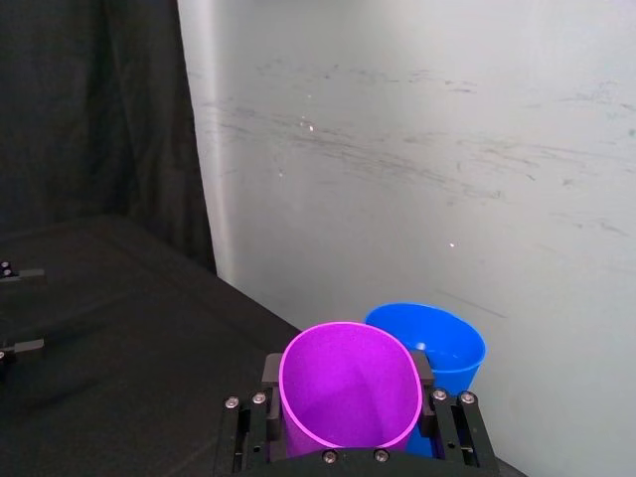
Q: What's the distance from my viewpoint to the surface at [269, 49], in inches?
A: It's about 30.7 inches away.
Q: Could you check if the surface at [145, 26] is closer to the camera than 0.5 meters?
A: No
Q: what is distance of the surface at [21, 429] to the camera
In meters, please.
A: Maybe 0.338 meters.
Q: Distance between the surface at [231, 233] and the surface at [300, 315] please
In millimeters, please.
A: Around 301 millimeters.
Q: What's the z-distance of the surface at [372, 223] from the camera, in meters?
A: It's 0.735 meters away.
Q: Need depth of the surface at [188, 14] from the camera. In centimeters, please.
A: 84.4 centimeters or so.
